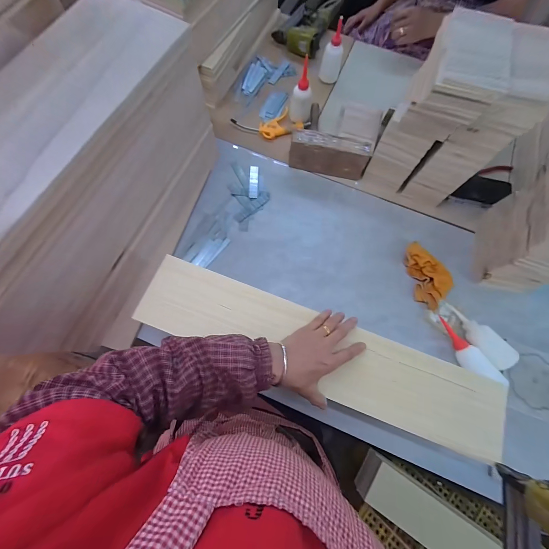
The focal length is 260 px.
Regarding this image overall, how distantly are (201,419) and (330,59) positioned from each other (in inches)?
40.57

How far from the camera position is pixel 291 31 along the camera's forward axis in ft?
2.803

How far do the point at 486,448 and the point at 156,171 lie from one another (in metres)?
0.752

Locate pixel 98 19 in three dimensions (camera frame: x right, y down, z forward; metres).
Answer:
(-0.287, -0.415, 0.424)

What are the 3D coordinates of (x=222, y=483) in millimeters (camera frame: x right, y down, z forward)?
(-39, 158, 196)

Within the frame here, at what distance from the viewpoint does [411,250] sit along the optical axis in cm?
65.5

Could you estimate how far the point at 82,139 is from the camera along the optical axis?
37.8 cm

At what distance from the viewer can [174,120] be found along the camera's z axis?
52.9cm

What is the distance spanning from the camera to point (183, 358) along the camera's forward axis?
303 mm

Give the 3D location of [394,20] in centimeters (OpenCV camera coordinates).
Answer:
(37.1, -78.5, 80.4)

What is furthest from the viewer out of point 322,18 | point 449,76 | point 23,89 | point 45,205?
point 322,18

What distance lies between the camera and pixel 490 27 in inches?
17.91

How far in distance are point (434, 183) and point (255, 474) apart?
74.9 cm

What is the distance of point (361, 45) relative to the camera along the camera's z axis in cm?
92.9

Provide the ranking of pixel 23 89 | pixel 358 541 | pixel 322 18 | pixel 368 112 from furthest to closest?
pixel 322 18 → pixel 368 112 → pixel 23 89 → pixel 358 541

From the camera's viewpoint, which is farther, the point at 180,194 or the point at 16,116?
the point at 180,194

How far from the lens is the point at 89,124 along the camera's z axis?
0.385 meters

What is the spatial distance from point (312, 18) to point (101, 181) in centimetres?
98.1

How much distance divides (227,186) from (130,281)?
358 mm

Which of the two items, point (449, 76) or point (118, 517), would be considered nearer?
point (118, 517)

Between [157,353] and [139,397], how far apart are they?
0.146 feet

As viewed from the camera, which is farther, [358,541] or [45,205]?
[45,205]

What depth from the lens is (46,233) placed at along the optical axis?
1.215 feet
